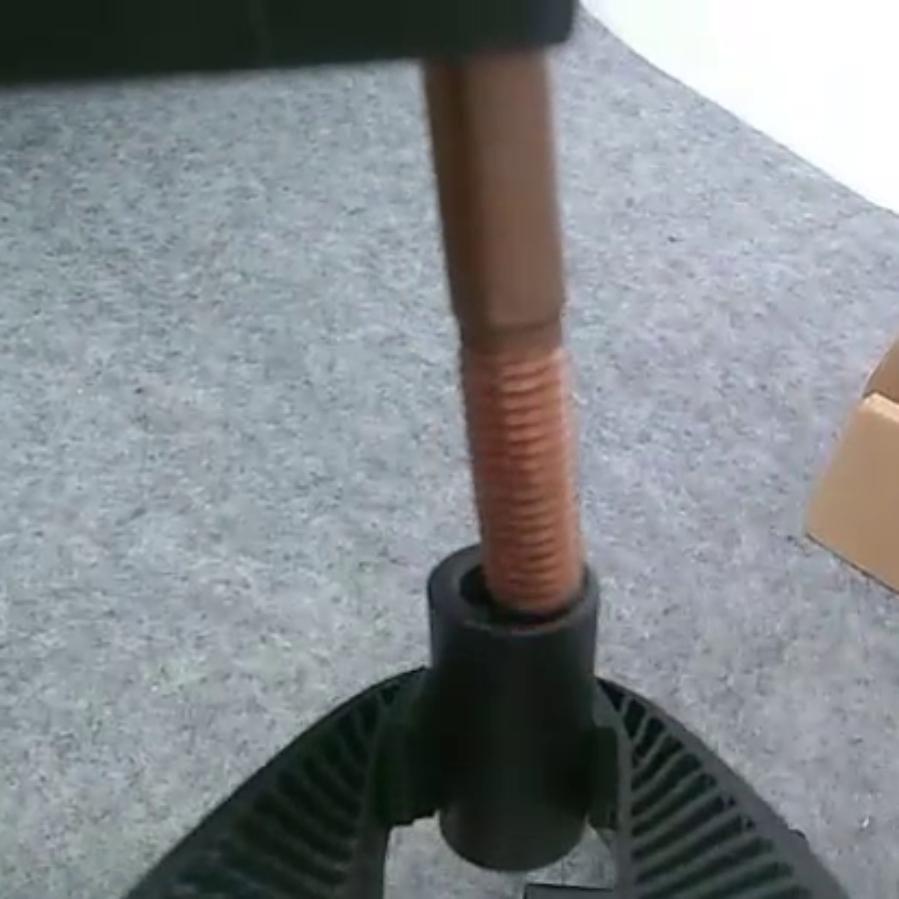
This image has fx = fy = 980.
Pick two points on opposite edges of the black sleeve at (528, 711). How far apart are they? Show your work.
True span ~ 2.1 cm
Endpoints: (422, 703), (591, 717)
Span in pixels = sqrt((591 - 422)**2 + (717 - 703)**2) = 170 px
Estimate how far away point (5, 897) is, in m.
0.250
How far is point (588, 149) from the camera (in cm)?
53.8
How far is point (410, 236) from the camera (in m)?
0.463
